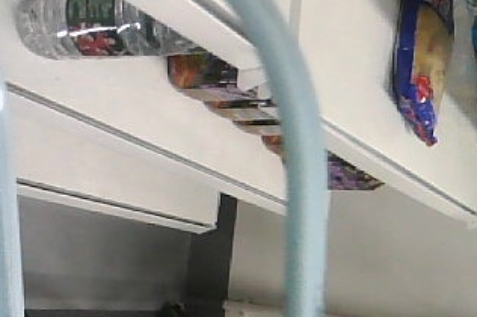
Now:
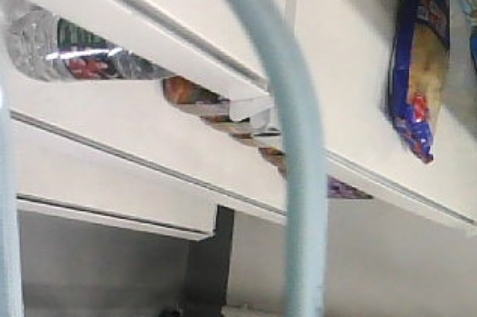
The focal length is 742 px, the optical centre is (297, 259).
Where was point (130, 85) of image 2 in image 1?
[137, 63]
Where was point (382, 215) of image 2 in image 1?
[383, 206]
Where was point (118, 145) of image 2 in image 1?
[123, 127]
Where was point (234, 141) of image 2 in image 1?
[238, 128]
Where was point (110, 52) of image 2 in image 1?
[119, 28]
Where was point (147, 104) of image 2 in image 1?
[152, 87]
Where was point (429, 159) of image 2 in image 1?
[432, 141]
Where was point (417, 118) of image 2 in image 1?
[421, 98]
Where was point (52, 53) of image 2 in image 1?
[60, 31]
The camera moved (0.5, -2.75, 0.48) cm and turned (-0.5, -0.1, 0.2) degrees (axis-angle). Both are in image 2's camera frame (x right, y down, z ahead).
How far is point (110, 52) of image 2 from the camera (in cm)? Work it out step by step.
Match in image 1: (119, 28)
Lens distortion: small
Without the rotation = (119, 28) rotated by (0.5, 0.1, -0.2) degrees = (119, 22)
Parallax in y = 22 - 52 = -30 px
Pixels from centre = 22 - 259 = -237 px
Depth = (focal length · move down - pixels from centre · move ahead) / parallax = (742 · (-2.75) - (-237) · 0.48) / (-30) = (-2040.5 - (-113.76)) / (-30) = -1926.74 / (-30) = 64.2 cm
